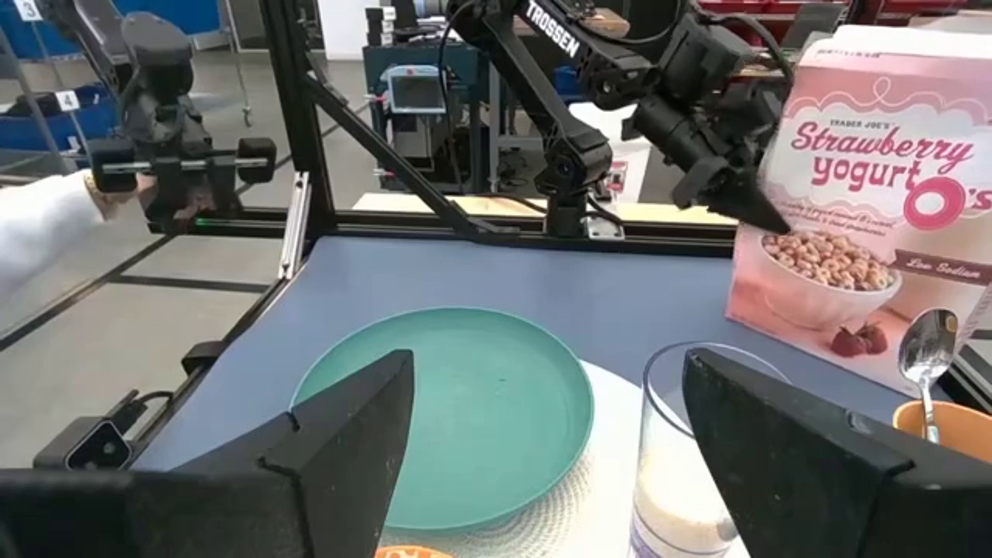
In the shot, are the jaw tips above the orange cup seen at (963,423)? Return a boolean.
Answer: True.
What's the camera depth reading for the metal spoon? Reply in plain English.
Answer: The camera depth at the metal spoon is 30.7 centimetres.
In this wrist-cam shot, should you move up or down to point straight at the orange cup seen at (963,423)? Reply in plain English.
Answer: In the camera picture, the vertical way to aim at the orange cup seen at (963,423) is down.
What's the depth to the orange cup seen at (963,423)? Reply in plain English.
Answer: The z-distance from the camera to the orange cup seen at (963,423) is 31.0 centimetres.
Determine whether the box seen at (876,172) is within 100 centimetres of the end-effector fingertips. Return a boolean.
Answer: True
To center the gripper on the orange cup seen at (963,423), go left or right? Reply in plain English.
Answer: The lateral correction needed for the orange cup seen at (963,423) is to the right.
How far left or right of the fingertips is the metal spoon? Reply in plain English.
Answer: In the left-right direction, the metal spoon is displaced from the claw by 26.3 centimetres to the right.
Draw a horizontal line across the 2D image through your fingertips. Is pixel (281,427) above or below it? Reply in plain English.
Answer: Pixel (281,427) appears below the fingertips in the 2D image.
